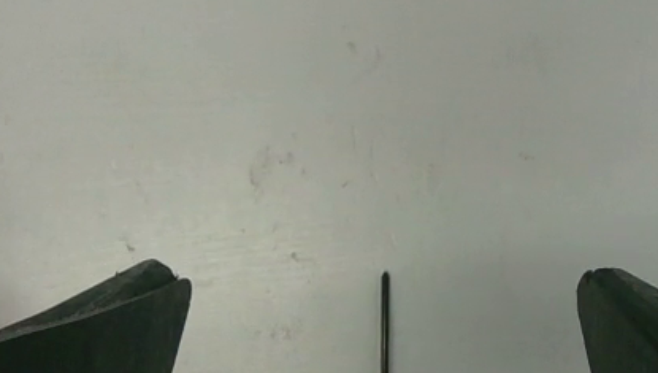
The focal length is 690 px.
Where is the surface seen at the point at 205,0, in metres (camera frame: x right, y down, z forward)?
(-0.072, -0.110, 0.415)

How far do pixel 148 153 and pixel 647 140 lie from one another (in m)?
0.29

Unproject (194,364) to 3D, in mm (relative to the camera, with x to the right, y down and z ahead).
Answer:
(-74, 99, 393)

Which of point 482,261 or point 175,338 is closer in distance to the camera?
point 175,338

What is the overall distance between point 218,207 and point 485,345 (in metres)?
0.17

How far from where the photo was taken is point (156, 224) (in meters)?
0.40

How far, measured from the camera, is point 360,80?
406mm

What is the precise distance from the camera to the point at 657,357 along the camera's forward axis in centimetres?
10.2

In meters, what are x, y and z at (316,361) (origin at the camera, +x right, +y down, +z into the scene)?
(-0.006, 0.098, 0.390)

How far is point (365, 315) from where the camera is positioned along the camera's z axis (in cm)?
39.1

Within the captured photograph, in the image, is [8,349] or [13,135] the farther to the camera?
[13,135]

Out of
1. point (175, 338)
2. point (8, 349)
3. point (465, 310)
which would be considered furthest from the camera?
point (465, 310)

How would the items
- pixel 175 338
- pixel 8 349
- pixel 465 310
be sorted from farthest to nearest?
pixel 465 310, pixel 175 338, pixel 8 349

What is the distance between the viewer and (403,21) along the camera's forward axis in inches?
16.08

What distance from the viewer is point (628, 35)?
0.40 meters

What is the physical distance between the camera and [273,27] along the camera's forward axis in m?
0.41

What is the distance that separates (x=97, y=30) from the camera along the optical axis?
0.42 meters

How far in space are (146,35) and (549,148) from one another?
0.806ft

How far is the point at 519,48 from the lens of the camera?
0.40 metres

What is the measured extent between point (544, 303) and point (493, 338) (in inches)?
1.40

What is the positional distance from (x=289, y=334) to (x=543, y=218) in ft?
0.53

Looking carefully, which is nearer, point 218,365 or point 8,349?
point 8,349
